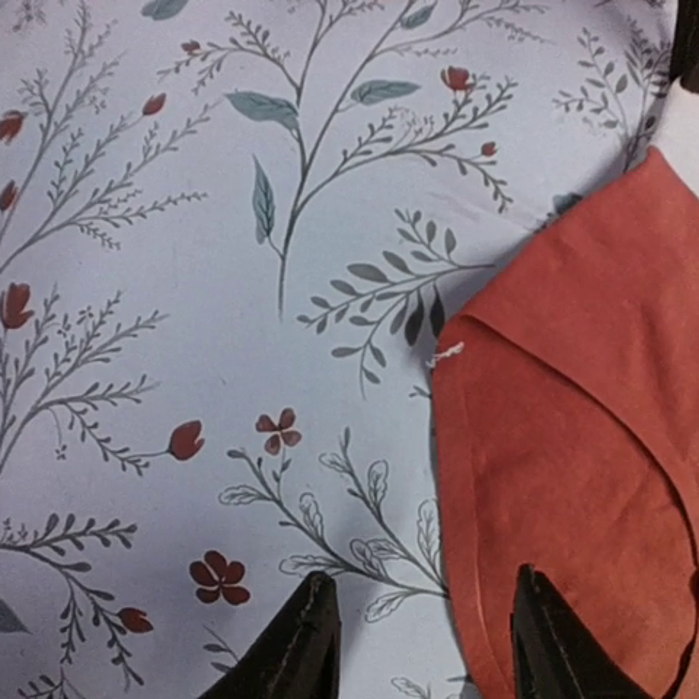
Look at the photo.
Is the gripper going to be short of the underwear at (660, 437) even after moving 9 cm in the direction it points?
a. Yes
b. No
b
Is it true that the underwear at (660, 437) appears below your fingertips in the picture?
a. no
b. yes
a
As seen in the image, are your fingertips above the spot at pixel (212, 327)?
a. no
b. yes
a
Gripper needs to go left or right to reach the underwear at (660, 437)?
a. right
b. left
a
